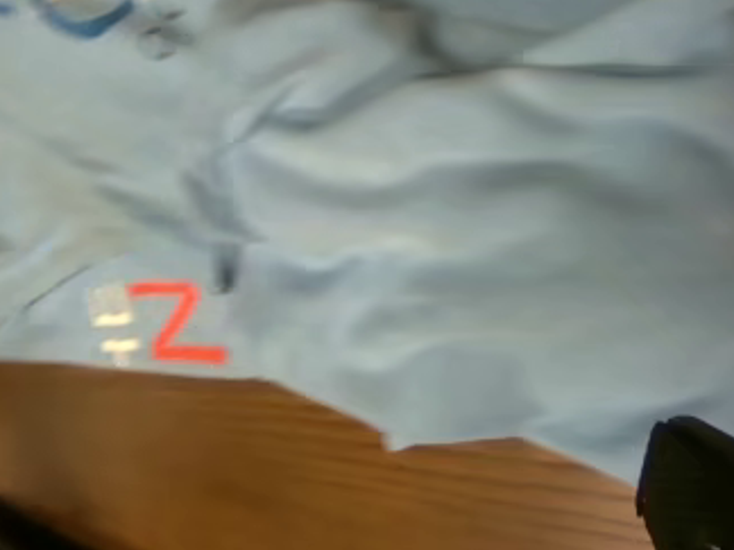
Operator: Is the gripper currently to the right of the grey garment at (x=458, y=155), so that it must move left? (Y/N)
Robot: N
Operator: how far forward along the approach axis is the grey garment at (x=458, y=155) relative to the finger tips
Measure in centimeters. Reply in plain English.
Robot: The forward distance from the fingertips along the gripper's axis to the grey garment at (x=458, y=155) is 11.7 centimeters.
